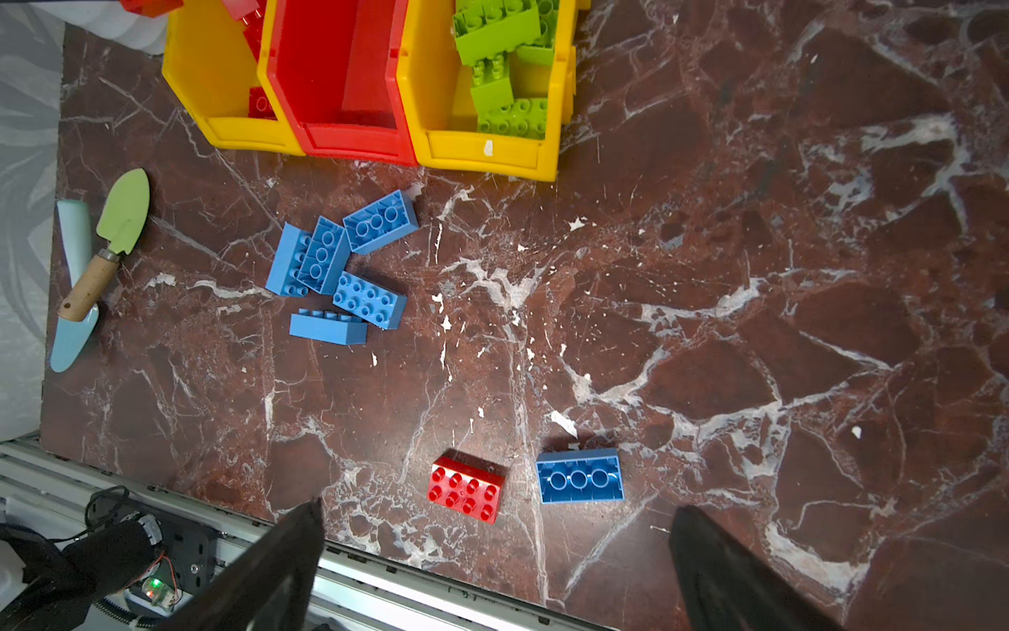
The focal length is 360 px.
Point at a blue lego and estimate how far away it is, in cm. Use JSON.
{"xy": [579, 476], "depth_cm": 28.5}
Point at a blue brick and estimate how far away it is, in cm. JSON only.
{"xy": [383, 222], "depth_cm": 32.6}
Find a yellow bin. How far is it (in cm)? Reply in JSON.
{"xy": [432, 75], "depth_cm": 28.3}
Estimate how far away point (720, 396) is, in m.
0.27
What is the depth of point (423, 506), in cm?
33.8
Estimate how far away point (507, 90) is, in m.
0.28
